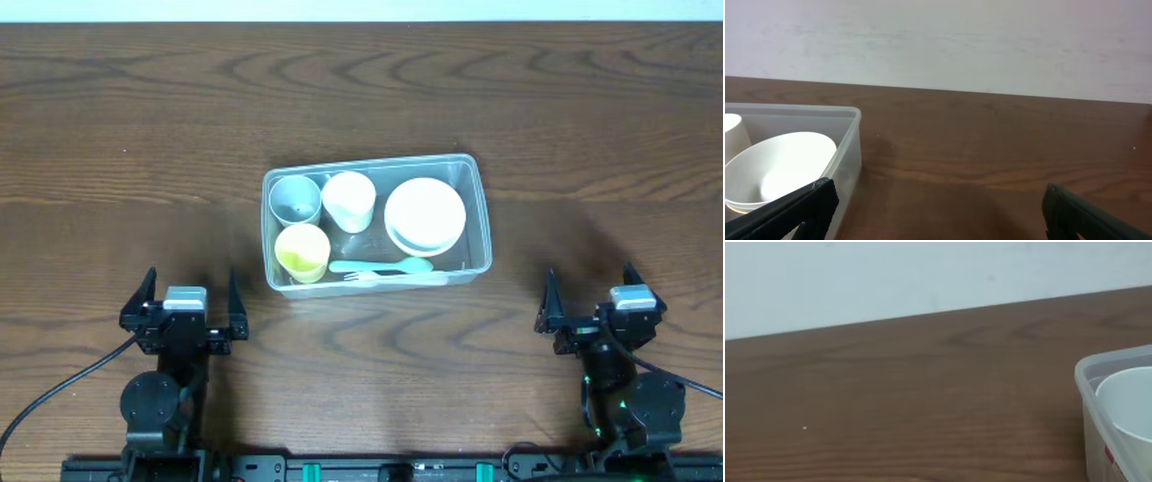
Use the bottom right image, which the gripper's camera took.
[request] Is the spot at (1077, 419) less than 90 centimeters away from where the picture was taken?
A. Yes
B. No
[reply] A
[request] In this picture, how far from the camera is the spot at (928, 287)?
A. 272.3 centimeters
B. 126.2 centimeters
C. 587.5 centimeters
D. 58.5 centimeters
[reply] D
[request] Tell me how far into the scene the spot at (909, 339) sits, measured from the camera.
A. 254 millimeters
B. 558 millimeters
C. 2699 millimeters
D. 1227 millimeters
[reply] B
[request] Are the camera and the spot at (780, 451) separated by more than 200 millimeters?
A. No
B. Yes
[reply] B
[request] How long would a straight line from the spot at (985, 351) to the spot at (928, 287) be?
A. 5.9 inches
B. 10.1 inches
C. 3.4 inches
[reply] A
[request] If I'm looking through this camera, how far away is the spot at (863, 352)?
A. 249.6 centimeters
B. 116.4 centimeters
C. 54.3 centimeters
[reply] C
